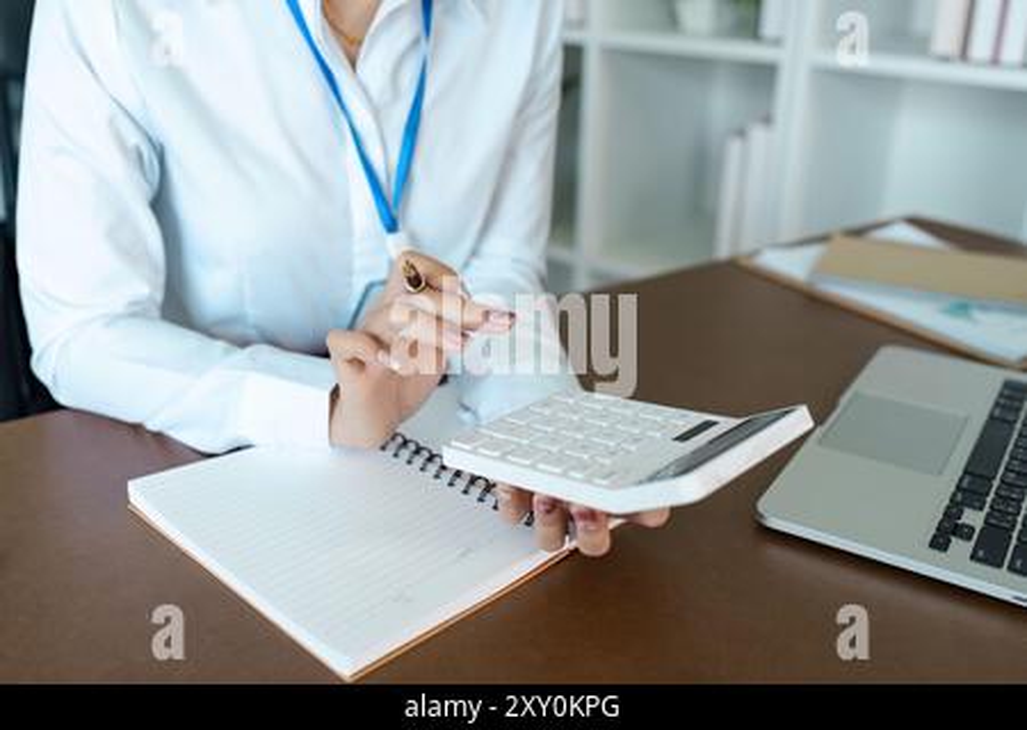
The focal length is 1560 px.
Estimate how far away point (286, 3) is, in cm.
88.6
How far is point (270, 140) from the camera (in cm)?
90.8
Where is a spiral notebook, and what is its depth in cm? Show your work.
Position in the image: (343, 541)
Opposite edges: (133, 509), (558, 560)
Size in pixels = √((558 - 133)² + (560 - 509)²) = 428 px
Physical size ≈ 19.5 cm
Distance from the camera = focal length × physical size / size in pixels = 1560 × 19.5 / 428 = 71.1 cm
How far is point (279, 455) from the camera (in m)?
0.79
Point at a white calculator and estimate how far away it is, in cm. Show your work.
Position in the image: (621, 452)
Opposite edges: (443, 457), (809, 430)
Size in pixels = √((809 - 443)² + (457 - 430)²) = 367 px
Physical size ≈ 16.0 cm
Distance from the camera = focal length × physical size / size in pixels = 1560 × 16.0 / 367 = 68.0 cm
